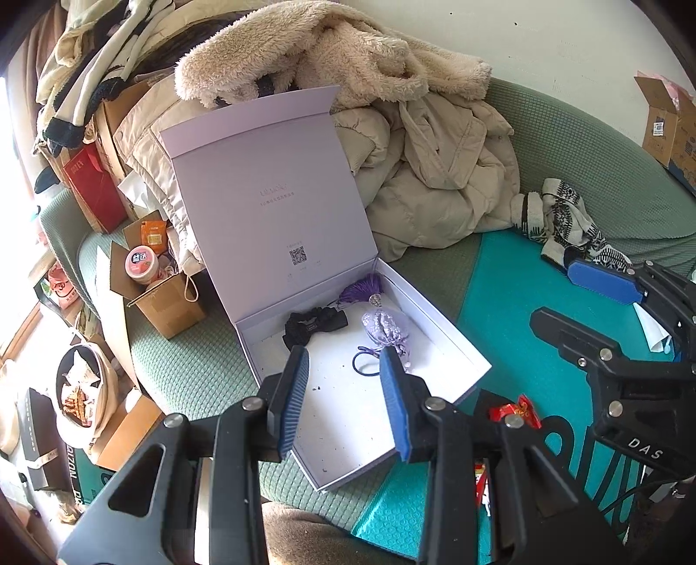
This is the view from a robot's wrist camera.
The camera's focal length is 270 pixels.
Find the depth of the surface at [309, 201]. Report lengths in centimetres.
The depth of the surface at [309, 201] is 33.8 centimetres.
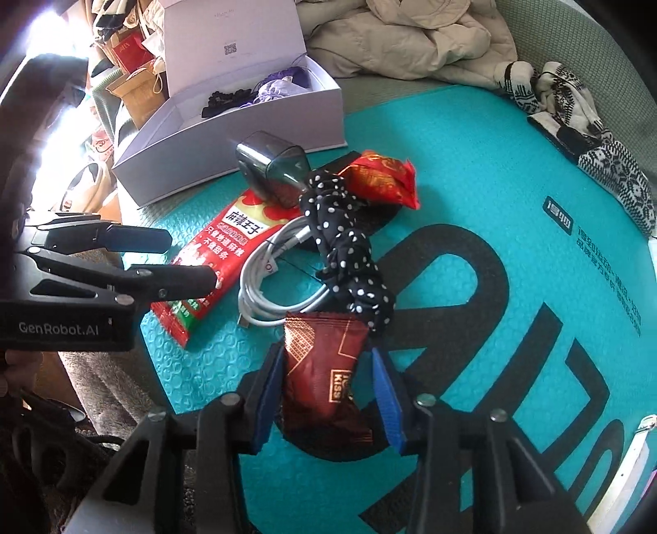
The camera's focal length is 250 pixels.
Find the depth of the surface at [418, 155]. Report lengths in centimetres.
The depth of the surface at [418, 155] is 19.9 centimetres.
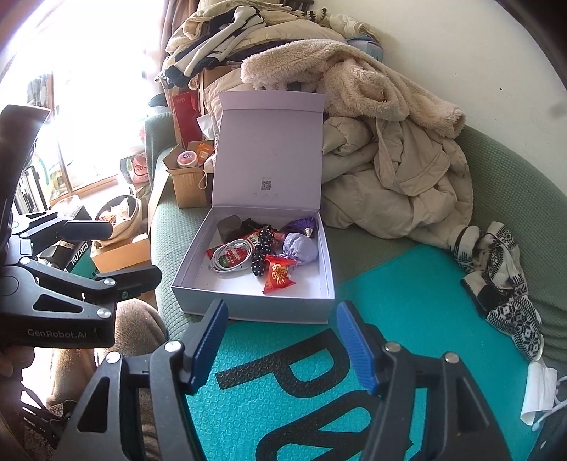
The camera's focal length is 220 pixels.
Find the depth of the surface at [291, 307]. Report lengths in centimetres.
The depth of the surface at [291, 307] is 28.1 centimetres.
